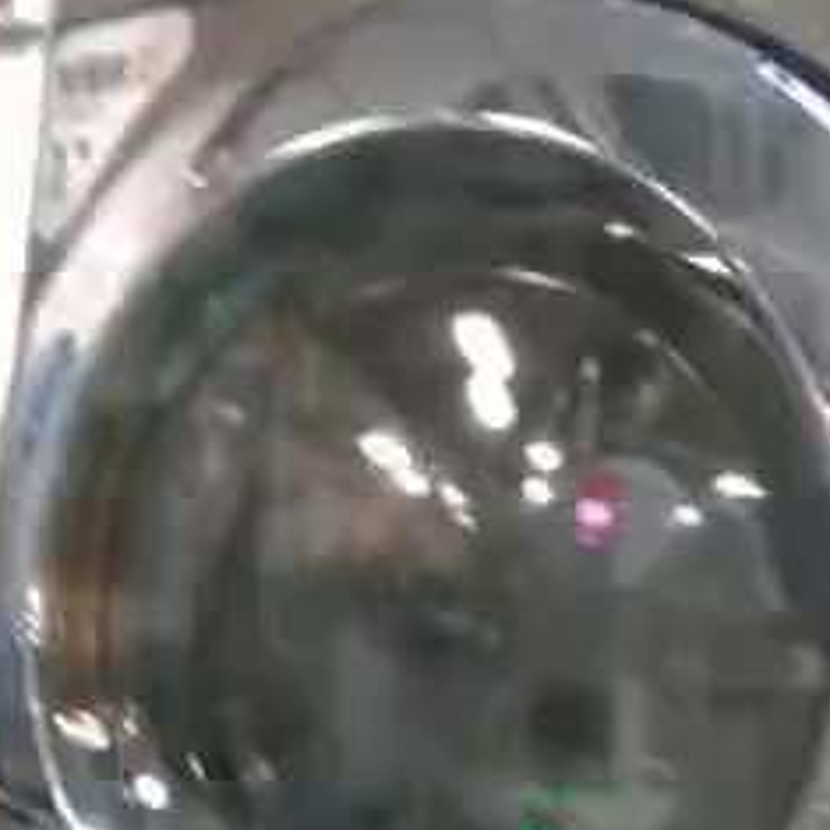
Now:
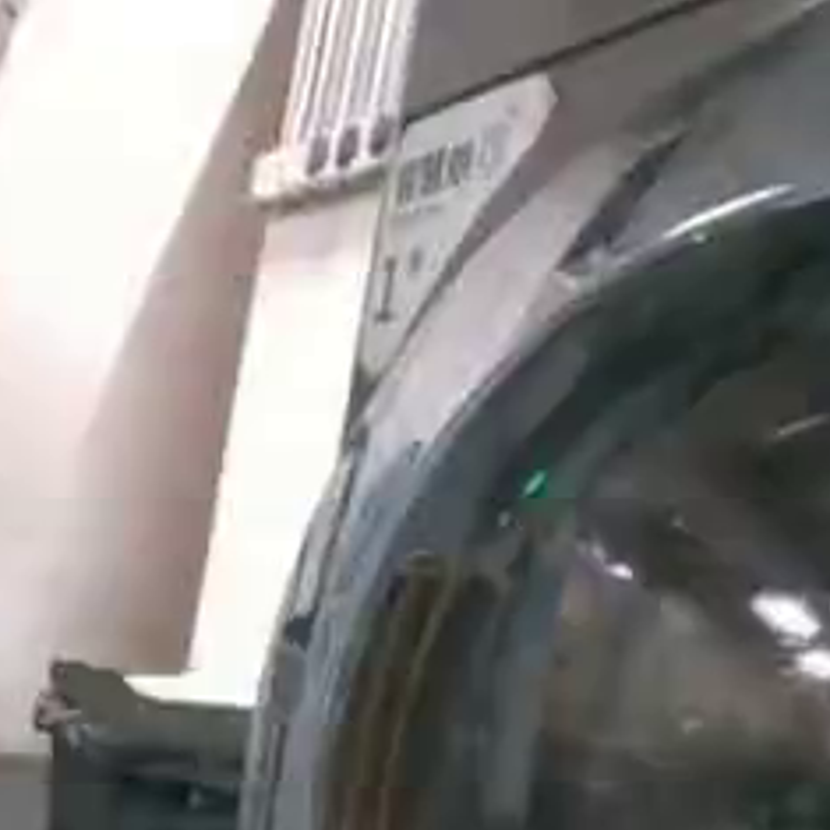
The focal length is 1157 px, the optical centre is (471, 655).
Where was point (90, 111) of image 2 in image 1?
out of view
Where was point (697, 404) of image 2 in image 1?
[314, 272]
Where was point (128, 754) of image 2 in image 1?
out of view
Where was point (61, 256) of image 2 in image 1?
out of view
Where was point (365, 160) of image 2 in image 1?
out of view
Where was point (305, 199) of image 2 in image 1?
out of view
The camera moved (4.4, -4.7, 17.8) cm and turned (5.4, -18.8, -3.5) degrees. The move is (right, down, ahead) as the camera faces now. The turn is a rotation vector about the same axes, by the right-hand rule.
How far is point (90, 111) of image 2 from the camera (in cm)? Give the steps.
In image 1: out of view, so can't triangulate
Depth by eye ≈ 153.7 cm
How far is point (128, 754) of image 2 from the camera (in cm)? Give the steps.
In image 1: out of view, so can't triangulate
Depth by eye ≈ 164.2 cm
